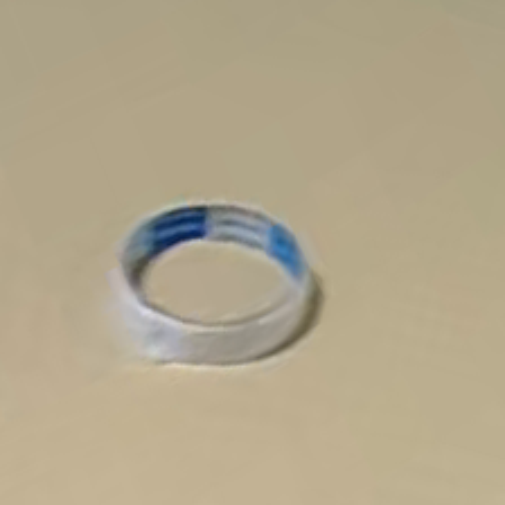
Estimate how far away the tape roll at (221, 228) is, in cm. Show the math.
Edges: (109, 281), (315, 282)
Actual size ≈ 9.0 cm
Size in pixels = √((315 - 109)² + (282 - 281)²) = 206 px
Focal length ≈ 1350 px
Distance = focal length · actual size / size in pixels = 1350 · 9.0 / 206 = 59.0 cm
